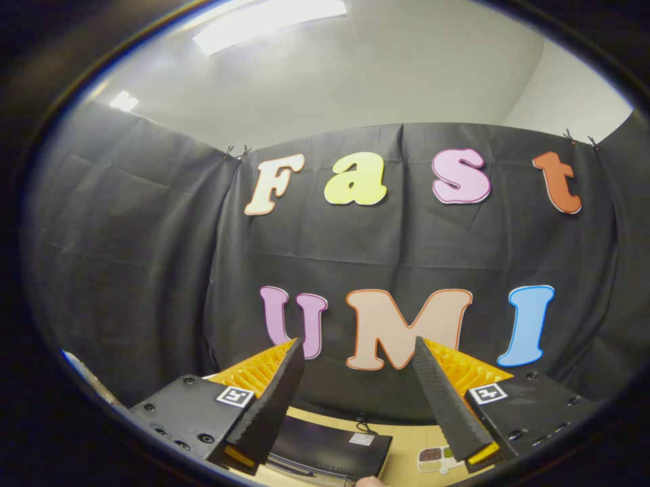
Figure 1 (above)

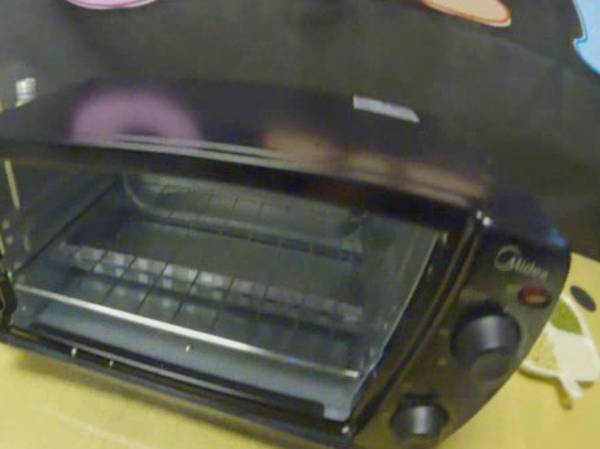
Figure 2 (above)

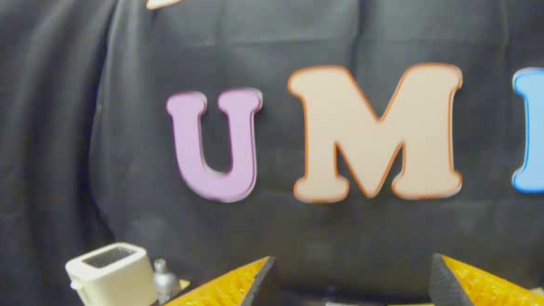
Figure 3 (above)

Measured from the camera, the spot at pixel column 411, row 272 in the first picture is 0.57 m away.
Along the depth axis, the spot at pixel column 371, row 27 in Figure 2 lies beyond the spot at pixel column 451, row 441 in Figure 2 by 0.27 m.
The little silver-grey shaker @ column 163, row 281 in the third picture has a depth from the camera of 0.56 m.
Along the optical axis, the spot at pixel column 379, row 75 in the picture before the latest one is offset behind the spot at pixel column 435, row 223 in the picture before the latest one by 0.42 m.
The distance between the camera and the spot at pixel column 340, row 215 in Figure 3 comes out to 0.65 m.
